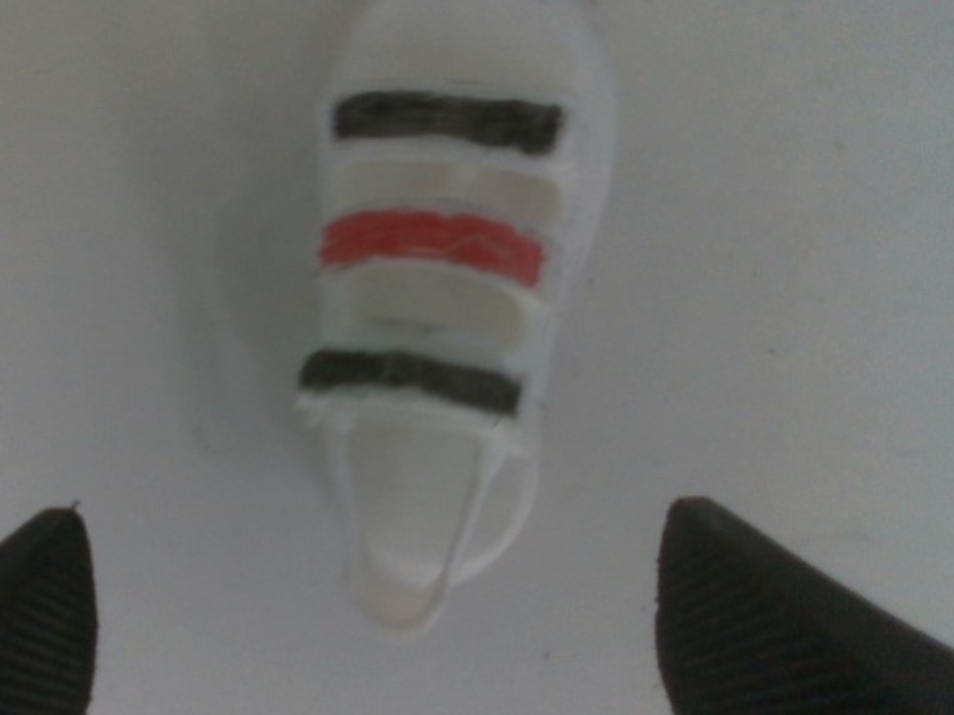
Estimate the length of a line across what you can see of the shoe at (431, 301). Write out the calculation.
Physical span ≈ 4.3 cm
Endpoints: (318, 292), (559, 312)
Span in pixels = √((559 - 318)² + (312 - 292)²) = 242 px
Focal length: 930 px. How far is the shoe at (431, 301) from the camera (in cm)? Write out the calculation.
Depth = focal length × physical span / span in pixels = 930 × 4.3 / 242 = 16.5 cm
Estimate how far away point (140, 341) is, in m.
0.225
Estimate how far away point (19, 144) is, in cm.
21.8
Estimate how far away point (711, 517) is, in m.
0.112
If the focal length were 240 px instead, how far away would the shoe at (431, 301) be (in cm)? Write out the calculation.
Depth = focal length × physical span / span in pixels = 240 × 4.3 / 242 = 4.3 cm
